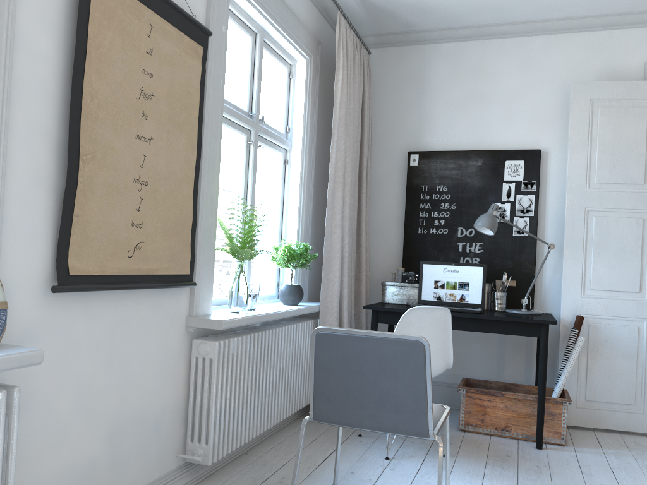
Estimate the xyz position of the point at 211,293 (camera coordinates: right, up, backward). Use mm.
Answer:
(-529, -194, -2642)

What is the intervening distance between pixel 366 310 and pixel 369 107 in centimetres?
156

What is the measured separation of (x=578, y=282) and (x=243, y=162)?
2.36 m

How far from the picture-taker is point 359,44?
407 centimetres

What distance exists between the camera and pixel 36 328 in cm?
171

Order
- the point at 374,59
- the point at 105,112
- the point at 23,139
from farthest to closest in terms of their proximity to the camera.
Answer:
the point at 374,59 > the point at 105,112 > the point at 23,139

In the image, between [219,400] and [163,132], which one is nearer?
[163,132]

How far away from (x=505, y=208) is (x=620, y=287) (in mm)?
914

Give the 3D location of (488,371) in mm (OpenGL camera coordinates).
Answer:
(1205, -863, -4087)

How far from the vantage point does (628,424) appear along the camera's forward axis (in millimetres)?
3682

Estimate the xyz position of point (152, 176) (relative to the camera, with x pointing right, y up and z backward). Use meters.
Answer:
(-0.65, 0.29, -2.14)

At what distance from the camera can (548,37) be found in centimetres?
403

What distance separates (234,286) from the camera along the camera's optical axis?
108 inches

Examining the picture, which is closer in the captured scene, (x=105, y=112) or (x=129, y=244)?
(x=105, y=112)

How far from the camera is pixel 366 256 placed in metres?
4.11

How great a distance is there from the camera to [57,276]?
174 cm

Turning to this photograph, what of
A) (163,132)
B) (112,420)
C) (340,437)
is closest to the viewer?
(112,420)

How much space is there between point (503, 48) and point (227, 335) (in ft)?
9.80

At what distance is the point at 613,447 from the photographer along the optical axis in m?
3.39

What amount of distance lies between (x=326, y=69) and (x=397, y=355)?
2741 millimetres

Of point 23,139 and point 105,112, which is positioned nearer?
point 23,139

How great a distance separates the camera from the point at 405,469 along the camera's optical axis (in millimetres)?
2833

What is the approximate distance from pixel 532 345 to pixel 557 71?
196 cm
